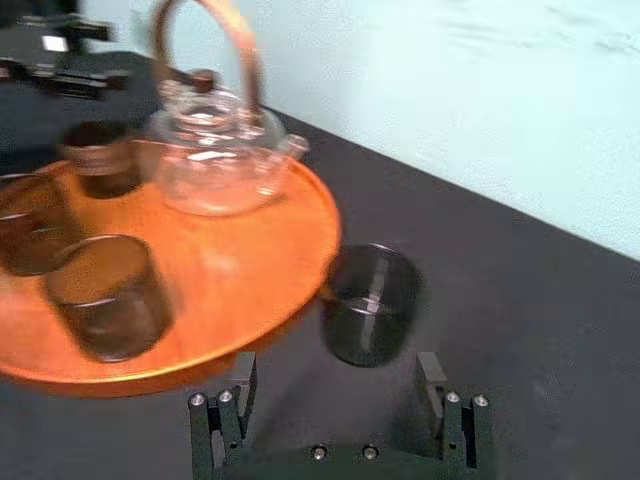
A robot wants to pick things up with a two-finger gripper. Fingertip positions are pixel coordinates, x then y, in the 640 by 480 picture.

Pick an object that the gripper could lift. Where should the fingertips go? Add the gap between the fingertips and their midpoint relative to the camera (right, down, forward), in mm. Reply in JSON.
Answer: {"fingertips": [[40, 328], [174, 272]], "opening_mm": 87, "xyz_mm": [-142, 36, 266]}

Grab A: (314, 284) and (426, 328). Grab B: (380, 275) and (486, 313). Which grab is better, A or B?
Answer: A

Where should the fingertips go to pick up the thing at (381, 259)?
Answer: [[307, 293], [430, 317]]

